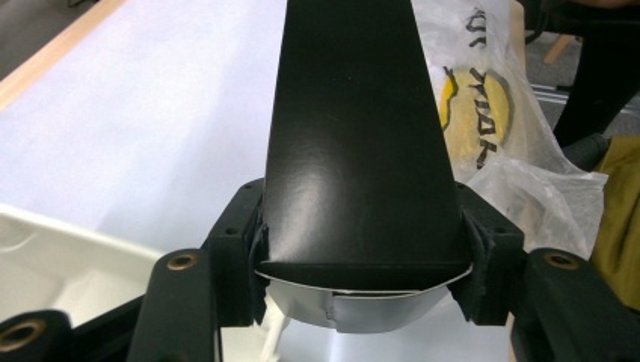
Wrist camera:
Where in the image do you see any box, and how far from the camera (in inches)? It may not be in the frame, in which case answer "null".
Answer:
column 363, row 136, 3.8 inches
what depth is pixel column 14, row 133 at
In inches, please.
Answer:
Its depth is about 12.6 inches.
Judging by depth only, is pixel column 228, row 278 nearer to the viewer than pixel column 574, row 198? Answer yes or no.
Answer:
yes
